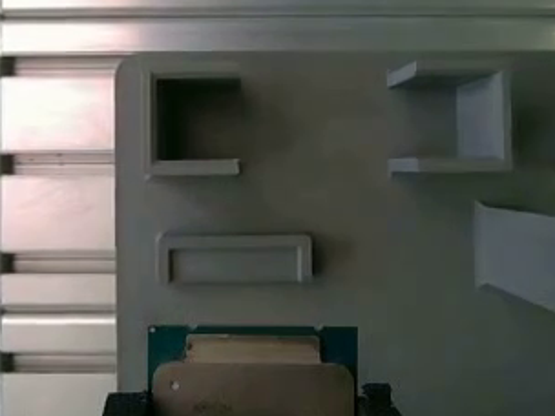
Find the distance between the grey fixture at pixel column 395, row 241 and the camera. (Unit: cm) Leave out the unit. 29.3
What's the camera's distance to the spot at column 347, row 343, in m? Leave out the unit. 0.173
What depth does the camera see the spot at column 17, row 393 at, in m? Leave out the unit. 0.291
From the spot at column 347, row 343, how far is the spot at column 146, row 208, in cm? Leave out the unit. 13.2
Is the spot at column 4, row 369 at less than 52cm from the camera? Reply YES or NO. YES
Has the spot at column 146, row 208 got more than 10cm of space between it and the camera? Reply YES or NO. YES
